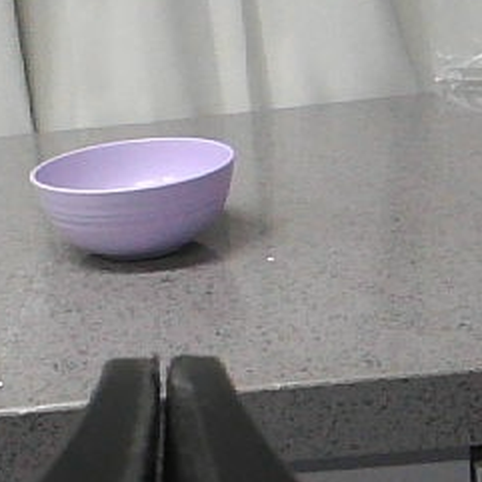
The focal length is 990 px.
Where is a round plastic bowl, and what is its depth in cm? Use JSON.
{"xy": [123, 199], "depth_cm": 58.7}
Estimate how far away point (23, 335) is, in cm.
54.0
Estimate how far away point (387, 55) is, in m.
1.065
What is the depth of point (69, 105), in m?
1.087
